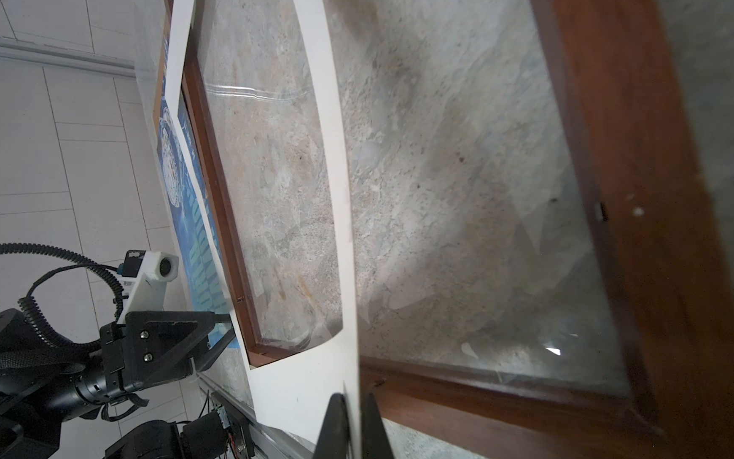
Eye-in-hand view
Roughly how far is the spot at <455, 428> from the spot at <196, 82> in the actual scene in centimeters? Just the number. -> 38.7
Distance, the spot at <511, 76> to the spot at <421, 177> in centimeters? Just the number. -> 4.4
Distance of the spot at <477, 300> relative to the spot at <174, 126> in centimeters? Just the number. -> 53.4
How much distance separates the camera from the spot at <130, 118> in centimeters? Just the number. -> 73.0
